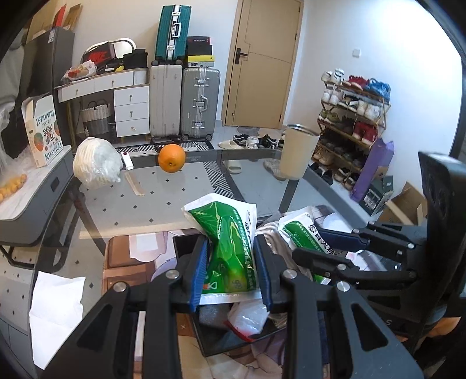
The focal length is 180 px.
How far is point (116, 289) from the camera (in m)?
0.061
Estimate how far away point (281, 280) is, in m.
0.076
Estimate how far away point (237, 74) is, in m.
1.837
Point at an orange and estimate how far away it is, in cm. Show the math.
Position in the image: (172, 158)
Endpoints: (171, 143), (171, 173)
Size in the image = 173 - 143 = 30 px
Physical size ~ 6.7 cm
Distance from the camera = focal length * physical size / size in the image = 180 * 6.7 / 30 = 40.2 cm
